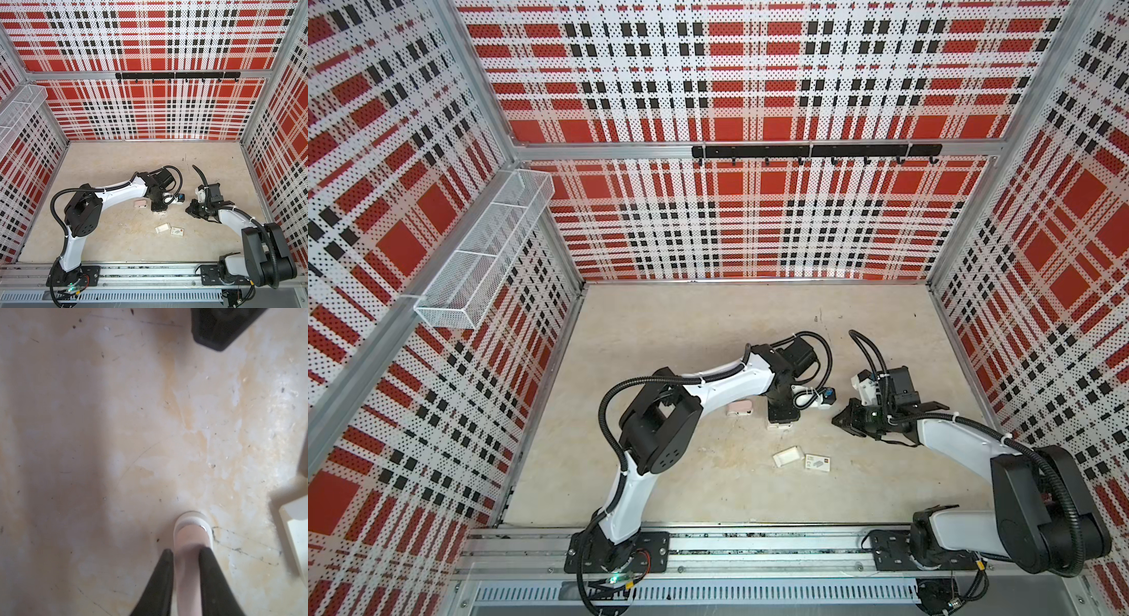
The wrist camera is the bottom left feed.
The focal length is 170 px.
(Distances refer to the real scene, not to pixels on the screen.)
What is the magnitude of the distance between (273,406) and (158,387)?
0.250ft

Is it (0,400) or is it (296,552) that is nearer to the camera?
(296,552)

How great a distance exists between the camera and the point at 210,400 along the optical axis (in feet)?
0.359

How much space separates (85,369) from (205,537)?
0.412 feet

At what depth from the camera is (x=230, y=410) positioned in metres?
0.107

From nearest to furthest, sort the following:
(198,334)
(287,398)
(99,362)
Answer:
(198,334), (287,398), (99,362)

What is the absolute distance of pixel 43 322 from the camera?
0.404 feet

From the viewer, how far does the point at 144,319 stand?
11.0 centimetres

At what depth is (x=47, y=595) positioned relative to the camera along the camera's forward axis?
6.45 inches

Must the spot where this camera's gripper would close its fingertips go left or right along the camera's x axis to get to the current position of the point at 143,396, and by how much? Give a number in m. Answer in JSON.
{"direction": "left", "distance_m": 0.023}

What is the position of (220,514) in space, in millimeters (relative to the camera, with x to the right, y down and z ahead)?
(49, 36, 121)

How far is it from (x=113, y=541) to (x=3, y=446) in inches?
3.98

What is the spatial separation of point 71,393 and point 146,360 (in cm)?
5.4

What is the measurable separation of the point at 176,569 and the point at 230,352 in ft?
0.404

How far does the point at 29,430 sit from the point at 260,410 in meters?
0.158

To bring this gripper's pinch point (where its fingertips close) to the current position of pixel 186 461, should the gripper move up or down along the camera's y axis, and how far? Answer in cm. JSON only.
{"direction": "up", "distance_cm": 5.0}

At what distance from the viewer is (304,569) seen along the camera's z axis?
0.373 ft

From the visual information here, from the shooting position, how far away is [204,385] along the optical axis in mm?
108

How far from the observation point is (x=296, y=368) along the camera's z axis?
0.095 metres

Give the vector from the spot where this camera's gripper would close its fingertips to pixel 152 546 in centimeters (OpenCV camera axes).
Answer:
(-1.7, 1.0, 4.4)

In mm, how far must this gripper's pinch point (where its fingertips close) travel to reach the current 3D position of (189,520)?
29

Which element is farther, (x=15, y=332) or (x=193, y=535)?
(x=15, y=332)

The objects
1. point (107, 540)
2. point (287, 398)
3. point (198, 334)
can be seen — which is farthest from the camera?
point (107, 540)

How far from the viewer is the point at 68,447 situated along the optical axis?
136mm

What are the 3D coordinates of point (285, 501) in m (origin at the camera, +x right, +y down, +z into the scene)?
(0.094, 0.027, 0.110)

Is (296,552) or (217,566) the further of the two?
(296,552)

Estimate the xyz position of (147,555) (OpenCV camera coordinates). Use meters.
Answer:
(-0.004, 0.068, 0.139)
